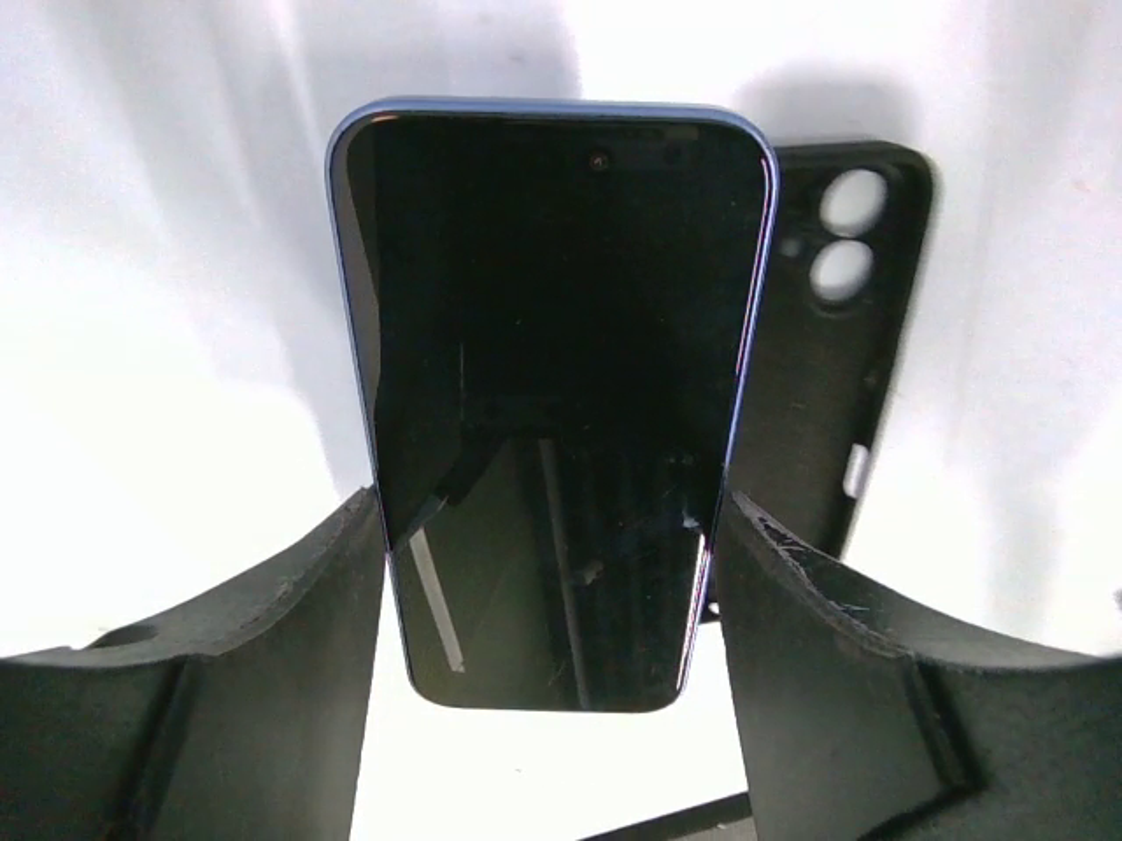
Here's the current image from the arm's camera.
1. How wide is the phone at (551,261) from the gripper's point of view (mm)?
Approximately 69 mm
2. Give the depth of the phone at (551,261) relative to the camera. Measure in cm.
Approximately 11.2 cm
